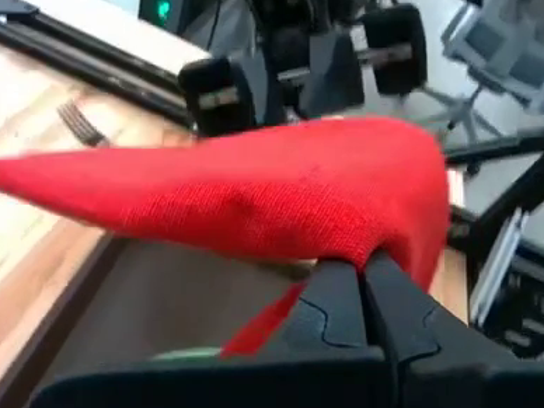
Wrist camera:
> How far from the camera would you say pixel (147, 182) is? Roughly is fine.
about 5 inches
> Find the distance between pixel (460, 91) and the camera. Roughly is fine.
about 91 inches
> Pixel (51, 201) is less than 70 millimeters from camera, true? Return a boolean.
false
